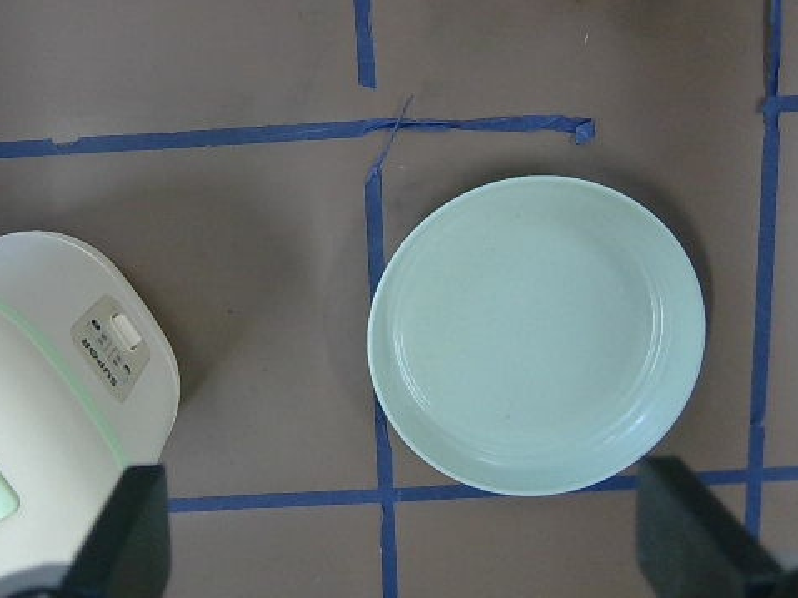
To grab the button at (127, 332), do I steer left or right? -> Left, judging by the image.
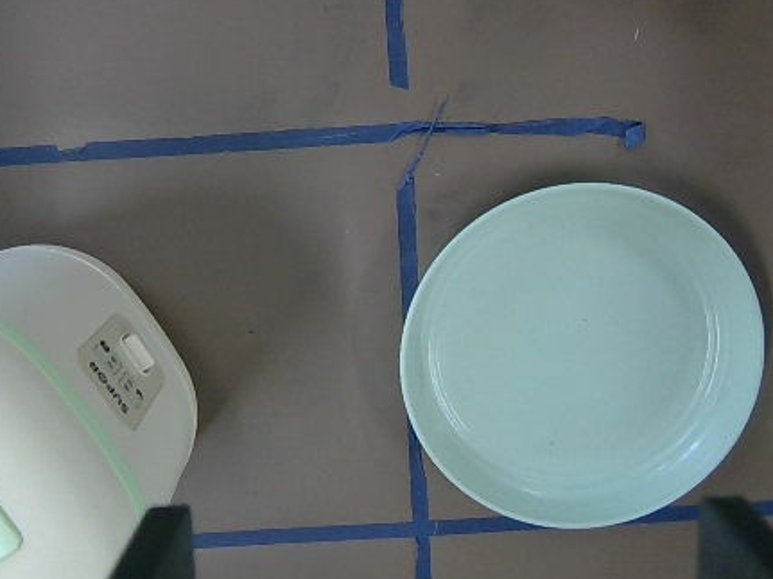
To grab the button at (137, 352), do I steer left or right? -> Left, judging by the image.
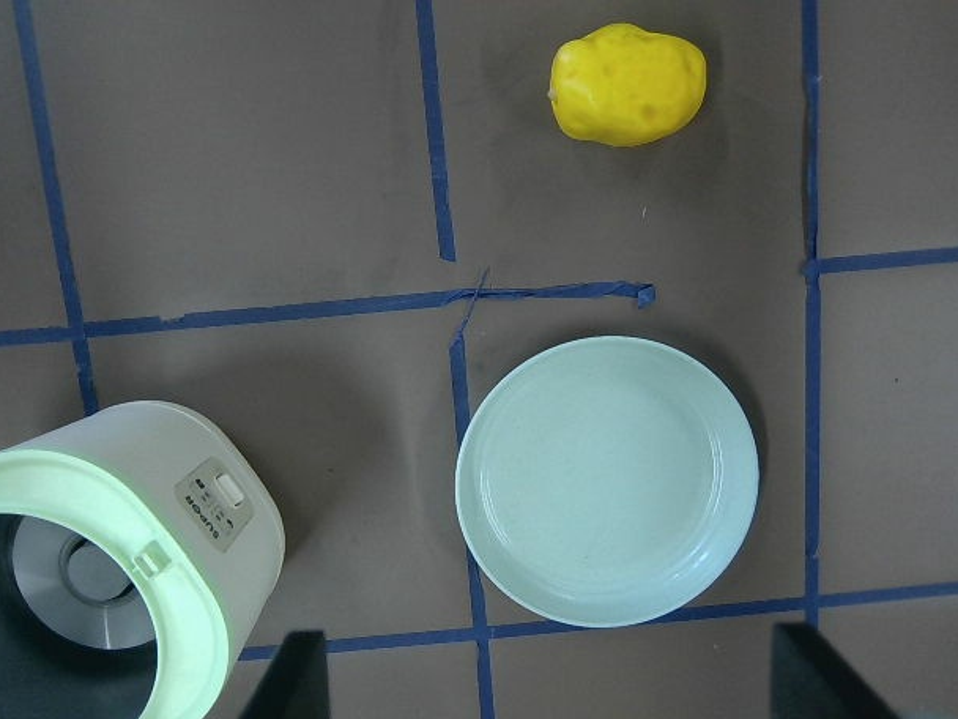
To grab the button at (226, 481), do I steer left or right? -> Left, judging by the image.
